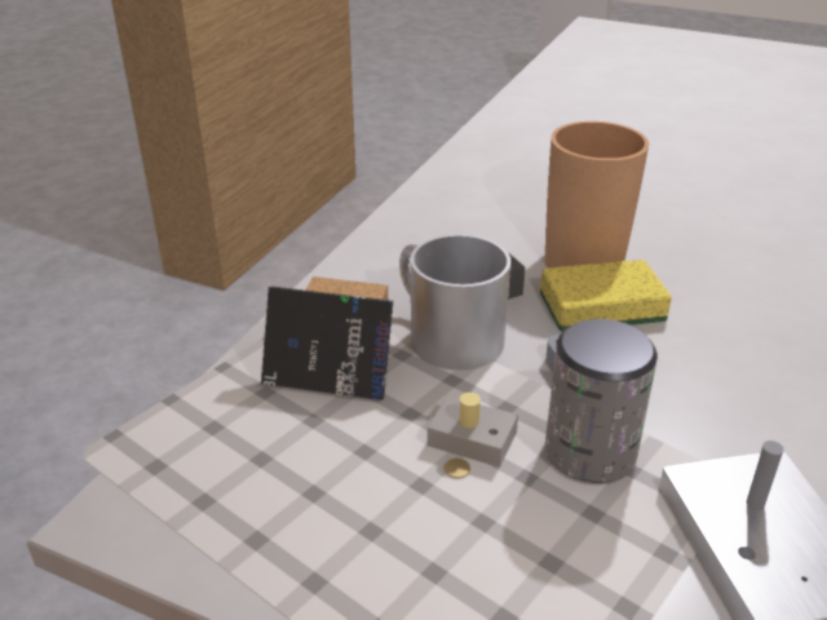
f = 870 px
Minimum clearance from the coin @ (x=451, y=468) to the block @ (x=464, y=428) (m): 0.004
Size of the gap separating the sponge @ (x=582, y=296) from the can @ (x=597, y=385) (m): 0.129
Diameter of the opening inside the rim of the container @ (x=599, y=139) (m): 0.088
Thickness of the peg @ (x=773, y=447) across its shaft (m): 0.014
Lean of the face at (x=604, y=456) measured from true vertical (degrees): 0
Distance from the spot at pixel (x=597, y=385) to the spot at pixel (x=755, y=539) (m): 0.151
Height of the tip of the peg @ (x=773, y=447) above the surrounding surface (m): 0.056
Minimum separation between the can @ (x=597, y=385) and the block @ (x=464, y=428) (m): 0.025
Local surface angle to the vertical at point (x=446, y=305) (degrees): 0
